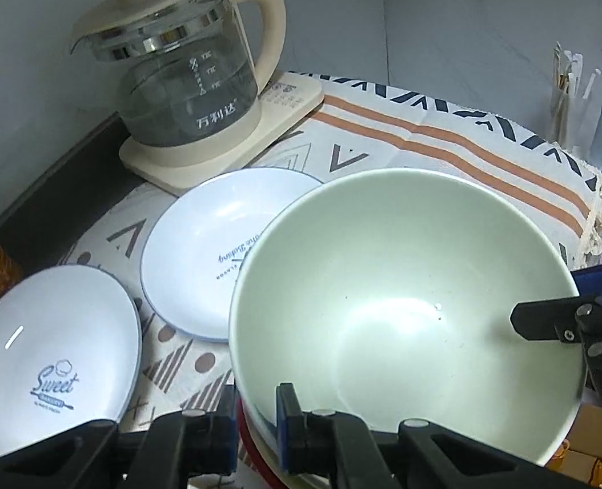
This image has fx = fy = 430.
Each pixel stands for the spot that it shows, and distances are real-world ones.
* **pixel 7,465 to pixel 157,301 straight line:** 267 mm
* **pixel 75,387 camera depth:** 309 mm
* **3D dist pixel 398,449 to pixel 105,296:** 306 mm
* **camera range to pixel 157,301:** 320 mm
* **farther object (pixel 7,465 | pixel 105,296):** Pixel 105,296
* **true distance pixel 279,315 to pixel 75,387:** 239 mm
* **measured depth of pixel 279,315:** 179 mm
